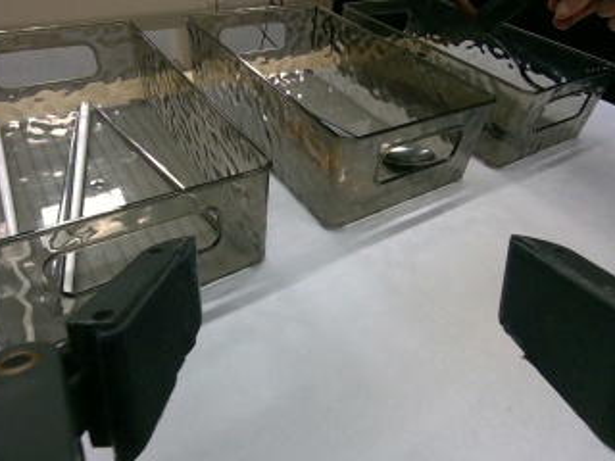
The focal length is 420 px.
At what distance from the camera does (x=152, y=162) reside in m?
0.345

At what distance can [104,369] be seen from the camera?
0.202 ft

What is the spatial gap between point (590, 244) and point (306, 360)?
0.245 m

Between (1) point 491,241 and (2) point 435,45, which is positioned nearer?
(1) point 491,241

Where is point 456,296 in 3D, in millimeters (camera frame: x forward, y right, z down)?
(268, 97, 43)

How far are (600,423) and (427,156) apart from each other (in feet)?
0.978

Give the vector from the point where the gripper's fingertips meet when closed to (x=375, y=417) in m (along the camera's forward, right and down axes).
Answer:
(0.093, 0.021, 0.086)

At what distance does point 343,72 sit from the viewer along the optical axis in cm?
46.5

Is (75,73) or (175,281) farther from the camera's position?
(75,73)

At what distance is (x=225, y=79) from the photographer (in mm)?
369

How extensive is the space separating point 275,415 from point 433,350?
0.096 metres

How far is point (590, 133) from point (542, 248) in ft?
1.546

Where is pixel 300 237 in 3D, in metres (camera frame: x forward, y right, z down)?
(0.299, -0.004, 0.005)

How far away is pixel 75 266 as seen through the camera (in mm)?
258

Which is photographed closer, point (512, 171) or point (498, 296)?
point (498, 296)

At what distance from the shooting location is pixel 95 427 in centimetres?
6.5

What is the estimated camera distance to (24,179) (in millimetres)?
319

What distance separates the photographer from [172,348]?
0.080 meters

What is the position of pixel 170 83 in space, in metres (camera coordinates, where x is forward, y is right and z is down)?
(0.334, -0.109, -0.117)

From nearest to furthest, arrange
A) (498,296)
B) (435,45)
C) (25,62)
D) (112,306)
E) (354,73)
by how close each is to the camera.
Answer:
(112,306)
(498,296)
(25,62)
(354,73)
(435,45)

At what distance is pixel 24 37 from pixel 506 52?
0.493 metres

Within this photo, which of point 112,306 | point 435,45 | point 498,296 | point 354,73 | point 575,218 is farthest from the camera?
point 435,45

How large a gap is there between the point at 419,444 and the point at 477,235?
0.562ft

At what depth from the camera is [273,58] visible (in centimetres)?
48.5

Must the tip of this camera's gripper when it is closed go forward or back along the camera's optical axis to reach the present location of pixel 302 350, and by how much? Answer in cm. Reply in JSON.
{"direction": "forward", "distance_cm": 11.9}

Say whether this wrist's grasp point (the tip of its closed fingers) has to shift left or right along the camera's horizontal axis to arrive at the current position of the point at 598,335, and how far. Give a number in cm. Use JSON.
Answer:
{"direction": "right", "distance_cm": 3.8}

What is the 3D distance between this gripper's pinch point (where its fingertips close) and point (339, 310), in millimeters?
146
